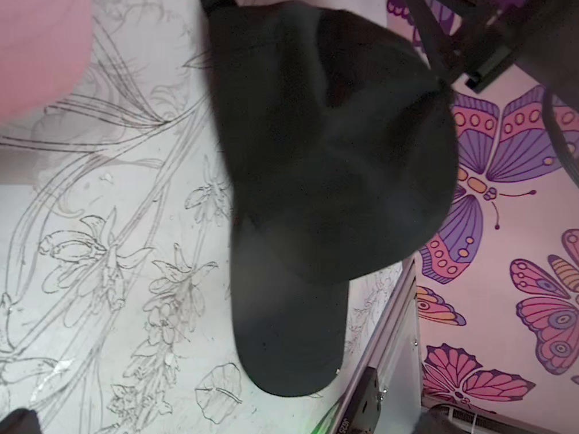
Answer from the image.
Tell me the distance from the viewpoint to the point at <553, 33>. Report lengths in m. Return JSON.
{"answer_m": 0.258}

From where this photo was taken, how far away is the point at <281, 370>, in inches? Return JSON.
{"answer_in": 10.7}

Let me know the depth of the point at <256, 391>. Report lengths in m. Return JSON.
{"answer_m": 0.259}

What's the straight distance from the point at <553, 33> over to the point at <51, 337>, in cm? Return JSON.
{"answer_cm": 31.0}

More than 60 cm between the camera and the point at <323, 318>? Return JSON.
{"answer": false}

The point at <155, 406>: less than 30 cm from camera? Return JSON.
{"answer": true}

